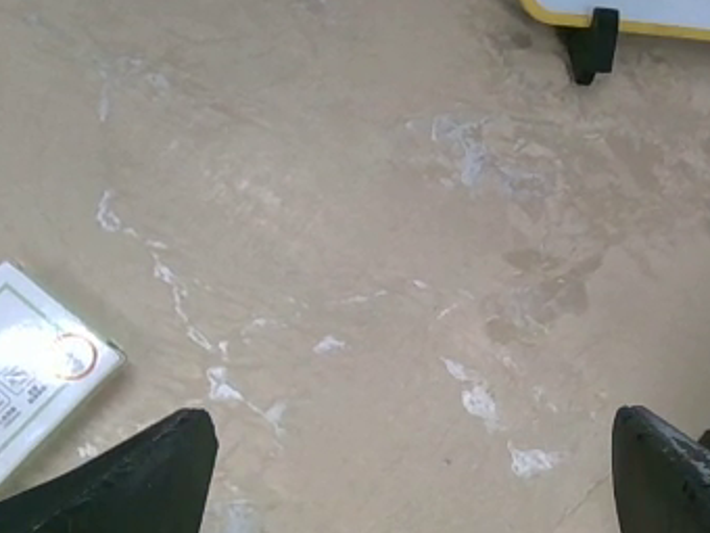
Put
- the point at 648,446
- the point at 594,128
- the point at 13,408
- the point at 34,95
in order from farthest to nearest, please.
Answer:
the point at 594,128 > the point at 34,95 > the point at 13,408 > the point at 648,446

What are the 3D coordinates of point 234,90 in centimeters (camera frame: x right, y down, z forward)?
(-5.4, -8.0, 38.5)

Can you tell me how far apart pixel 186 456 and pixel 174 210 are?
0.792 ft

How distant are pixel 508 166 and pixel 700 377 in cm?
14.5

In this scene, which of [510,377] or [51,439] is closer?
[51,439]

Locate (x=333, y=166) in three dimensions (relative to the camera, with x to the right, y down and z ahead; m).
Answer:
(-0.009, -0.046, 0.385)

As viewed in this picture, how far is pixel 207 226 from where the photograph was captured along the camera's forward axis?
365mm

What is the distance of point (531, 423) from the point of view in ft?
1.21

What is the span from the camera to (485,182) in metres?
0.40

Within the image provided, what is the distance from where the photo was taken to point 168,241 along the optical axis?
36.0cm

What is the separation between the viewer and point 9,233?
13.72 inches

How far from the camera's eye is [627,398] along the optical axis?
1.256 ft

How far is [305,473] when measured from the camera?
34.5 centimetres

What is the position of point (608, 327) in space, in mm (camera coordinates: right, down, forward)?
(126, 30, 391)

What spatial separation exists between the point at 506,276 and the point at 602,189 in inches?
2.96

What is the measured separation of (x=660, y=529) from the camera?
0.357ft

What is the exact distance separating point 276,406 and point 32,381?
0.316 feet

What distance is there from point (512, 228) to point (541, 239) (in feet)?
0.05

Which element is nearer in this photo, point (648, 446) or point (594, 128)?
point (648, 446)

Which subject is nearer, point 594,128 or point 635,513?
point 635,513

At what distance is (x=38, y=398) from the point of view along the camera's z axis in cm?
30.1

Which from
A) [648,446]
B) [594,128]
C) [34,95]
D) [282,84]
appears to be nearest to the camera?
[648,446]

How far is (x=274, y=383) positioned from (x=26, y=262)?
0.366 feet
